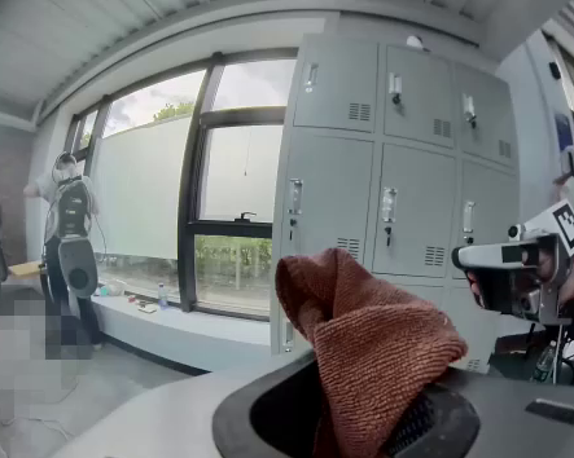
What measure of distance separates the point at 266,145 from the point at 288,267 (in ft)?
4.993

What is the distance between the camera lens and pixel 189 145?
1.528 meters

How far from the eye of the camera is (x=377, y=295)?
3.33 inches

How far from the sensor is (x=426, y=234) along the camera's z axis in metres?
0.494

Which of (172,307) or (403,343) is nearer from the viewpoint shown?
(403,343)

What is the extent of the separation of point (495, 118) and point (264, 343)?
162.5 cm

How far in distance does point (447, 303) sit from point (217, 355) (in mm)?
1412

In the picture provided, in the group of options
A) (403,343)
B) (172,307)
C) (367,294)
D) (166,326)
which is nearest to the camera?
(403,343)

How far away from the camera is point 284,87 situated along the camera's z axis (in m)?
1.387

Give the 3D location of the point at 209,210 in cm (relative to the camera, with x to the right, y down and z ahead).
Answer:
(-62.9, -15.8, 160.9)

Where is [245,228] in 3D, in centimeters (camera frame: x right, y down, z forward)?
(-30.0, -0.7, 144.7)

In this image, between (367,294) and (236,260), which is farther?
(236,260)

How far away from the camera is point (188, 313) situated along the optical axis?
150.0 cm

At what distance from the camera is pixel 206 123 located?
153.6cm

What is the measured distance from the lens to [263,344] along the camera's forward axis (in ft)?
3.645

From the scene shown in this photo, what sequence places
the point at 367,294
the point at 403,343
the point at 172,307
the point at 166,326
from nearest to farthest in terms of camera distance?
1. the point at 403,343
2. the point at 367,294
3. the point at 166,326
4. the point at 172,307

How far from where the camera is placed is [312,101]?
57.7 cm

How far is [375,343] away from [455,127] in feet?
2.512

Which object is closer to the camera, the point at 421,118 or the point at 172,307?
the point at 421,118

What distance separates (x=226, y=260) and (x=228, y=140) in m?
0.949

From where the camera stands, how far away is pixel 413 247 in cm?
50.3

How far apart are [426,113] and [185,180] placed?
160.4cm

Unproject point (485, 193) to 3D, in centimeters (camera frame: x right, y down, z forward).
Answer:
(64.5, -15.0, 44.7)
